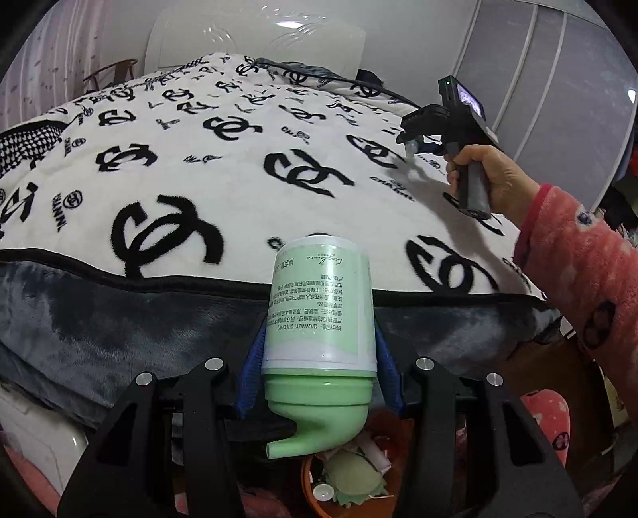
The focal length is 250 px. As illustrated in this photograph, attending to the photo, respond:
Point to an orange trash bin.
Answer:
(319, 494)

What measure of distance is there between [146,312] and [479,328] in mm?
279

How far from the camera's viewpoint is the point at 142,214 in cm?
17.5

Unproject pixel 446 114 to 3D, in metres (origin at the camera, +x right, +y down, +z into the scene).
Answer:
(0.159, -0.182, 0.241)

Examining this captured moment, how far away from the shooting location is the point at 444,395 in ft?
0.20

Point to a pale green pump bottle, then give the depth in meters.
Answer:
[321, 319], 0.087 meters

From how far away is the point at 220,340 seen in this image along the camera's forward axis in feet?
0.44

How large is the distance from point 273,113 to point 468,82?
99.30 inches

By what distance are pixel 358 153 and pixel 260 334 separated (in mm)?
356

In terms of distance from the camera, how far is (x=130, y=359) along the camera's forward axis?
110mm

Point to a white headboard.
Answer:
(255, 40)

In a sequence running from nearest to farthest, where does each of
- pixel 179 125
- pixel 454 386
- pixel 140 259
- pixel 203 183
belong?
pixel 454 386 < pixel 140 259 < pixel 203 183 < pixel 179 125

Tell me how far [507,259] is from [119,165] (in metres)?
0.53

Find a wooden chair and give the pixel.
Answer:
[121,71]

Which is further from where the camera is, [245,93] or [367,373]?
[245,93]

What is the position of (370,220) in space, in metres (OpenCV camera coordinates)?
(0.050, -0.038, 0.243)

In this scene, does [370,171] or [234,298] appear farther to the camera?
[370,171]

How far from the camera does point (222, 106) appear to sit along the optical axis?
17.67 inches

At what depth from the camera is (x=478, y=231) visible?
0.949 ft

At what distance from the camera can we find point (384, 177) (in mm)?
336

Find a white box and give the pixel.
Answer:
[36, 438]

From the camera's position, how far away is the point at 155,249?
0.16 m
